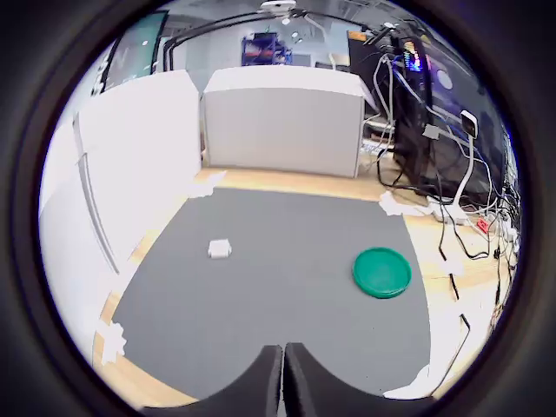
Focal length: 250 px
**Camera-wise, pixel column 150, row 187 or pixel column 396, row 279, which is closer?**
Pixel column 396, row 279.

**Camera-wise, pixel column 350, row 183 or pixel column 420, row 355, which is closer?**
Pixel column 420, row 355.

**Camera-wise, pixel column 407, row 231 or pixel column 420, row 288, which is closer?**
Pixel column 420, row 288.

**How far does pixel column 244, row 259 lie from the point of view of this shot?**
31.0 cm.

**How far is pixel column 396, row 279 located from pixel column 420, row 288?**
4.4 cm.

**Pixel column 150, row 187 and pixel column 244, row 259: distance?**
20.3 cm.

